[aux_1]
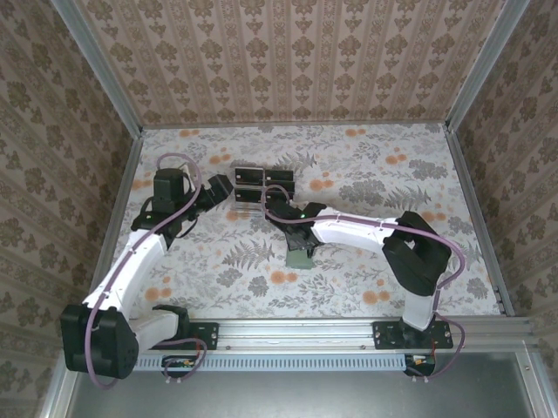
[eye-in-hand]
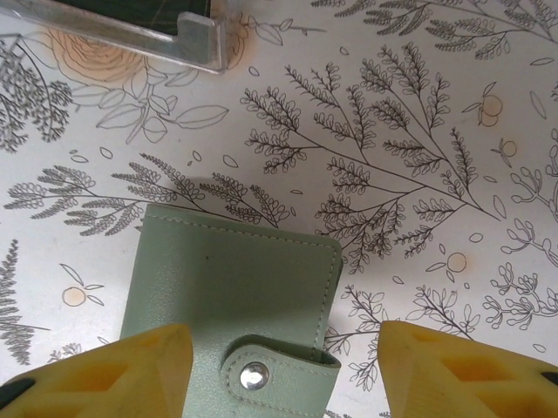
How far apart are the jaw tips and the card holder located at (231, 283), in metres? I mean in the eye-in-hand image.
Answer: 0.029 m.
